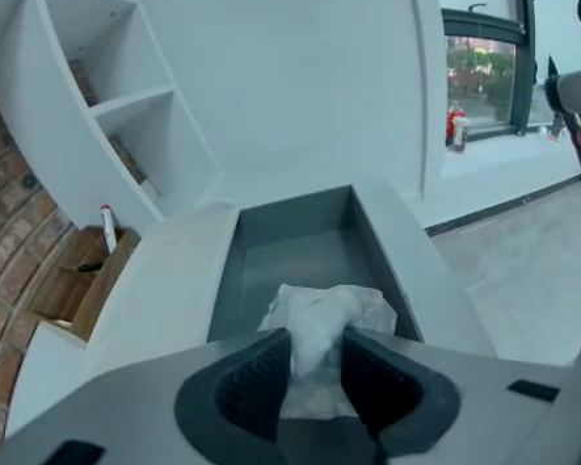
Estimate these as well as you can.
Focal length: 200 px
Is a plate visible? Nope
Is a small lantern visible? Nope
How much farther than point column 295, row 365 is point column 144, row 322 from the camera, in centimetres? 2.9
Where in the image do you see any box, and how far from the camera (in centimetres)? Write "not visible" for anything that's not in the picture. column 287, row 258, 21.3 centimeters
